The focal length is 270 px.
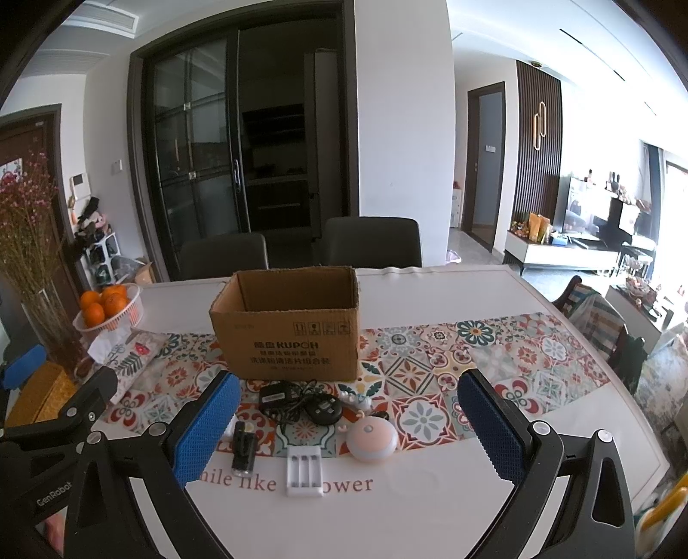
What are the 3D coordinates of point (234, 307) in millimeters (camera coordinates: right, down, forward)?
(-210, 21, 459)

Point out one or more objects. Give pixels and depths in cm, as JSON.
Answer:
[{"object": "cardboard box", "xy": [287, 327], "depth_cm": 37.4}, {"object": "table", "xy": [430, 508], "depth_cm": 24.5}]

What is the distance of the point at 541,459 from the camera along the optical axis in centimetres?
4.9

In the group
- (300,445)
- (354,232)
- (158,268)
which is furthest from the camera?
(158,268)

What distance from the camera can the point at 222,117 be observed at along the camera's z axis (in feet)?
4.099

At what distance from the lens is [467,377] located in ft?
0.319

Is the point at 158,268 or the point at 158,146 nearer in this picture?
the point at 158,146

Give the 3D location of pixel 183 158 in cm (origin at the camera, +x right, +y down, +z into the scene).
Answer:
(-110.2, -92.9, 135.3)

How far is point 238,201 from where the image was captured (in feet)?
5.053

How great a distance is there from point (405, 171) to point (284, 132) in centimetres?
143.9

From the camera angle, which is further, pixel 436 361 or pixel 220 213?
pixel 220 213

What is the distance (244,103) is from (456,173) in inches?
112.69

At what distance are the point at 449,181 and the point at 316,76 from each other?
110.6cm

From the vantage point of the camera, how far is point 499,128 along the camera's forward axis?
8.252ft

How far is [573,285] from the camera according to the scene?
62.1cm

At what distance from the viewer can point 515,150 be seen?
6.604 feet

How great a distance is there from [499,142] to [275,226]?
3139mm

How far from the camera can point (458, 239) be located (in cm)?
326.9
